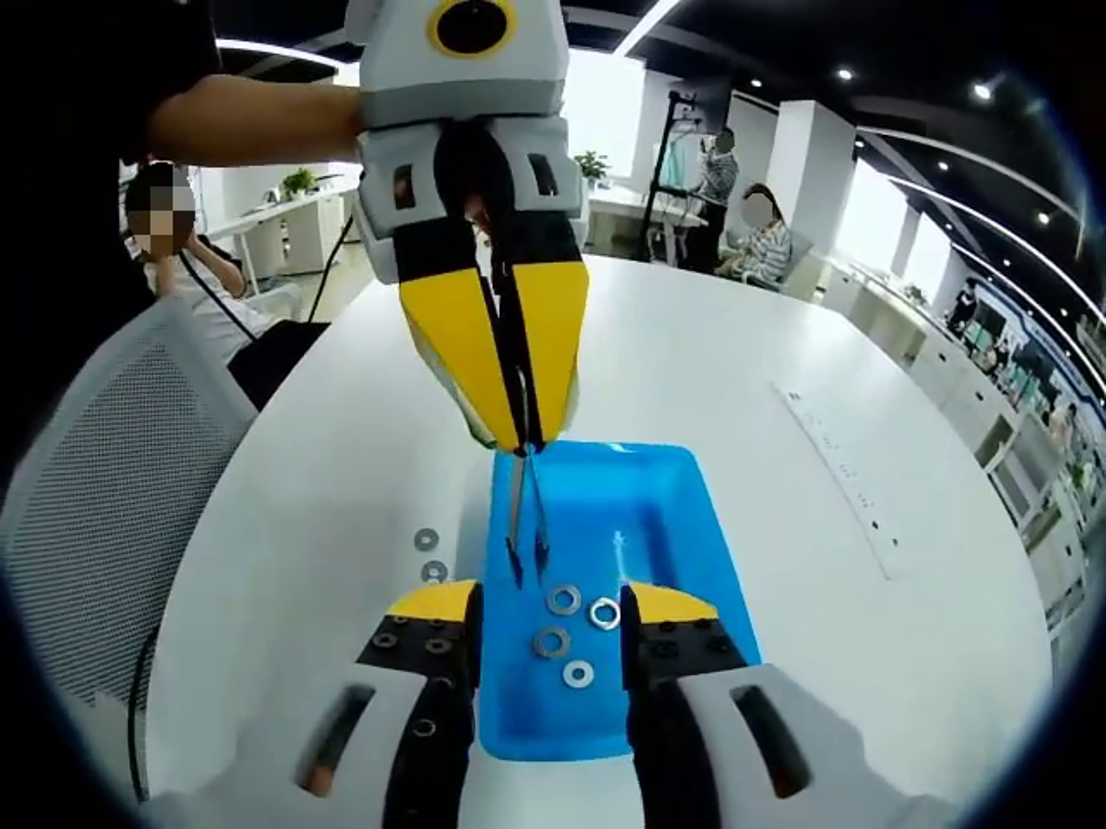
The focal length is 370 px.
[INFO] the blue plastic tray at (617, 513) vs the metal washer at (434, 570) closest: the metal washer
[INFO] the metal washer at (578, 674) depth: 156 millimeters
